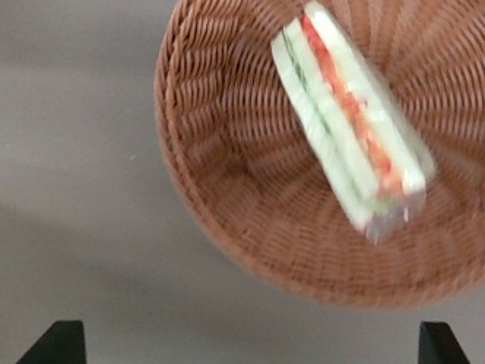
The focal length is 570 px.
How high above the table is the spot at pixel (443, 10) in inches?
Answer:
It's 0.7 in up.
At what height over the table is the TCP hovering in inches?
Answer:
I'd estimate 11.0 in.
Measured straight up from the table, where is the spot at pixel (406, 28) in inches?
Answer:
Its height is 0.8 in.
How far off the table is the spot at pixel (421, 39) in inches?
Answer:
It's 0.8 in up.
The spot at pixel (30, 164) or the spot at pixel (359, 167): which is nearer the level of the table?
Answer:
It's the spot at pixel (30, 164).
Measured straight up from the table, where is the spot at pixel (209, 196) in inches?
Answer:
Its height is 1.7 in.
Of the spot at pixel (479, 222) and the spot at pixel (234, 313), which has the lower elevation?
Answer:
It's the spot at pixel (234, 313).
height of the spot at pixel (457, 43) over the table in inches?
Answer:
Its height is 0.7 in.
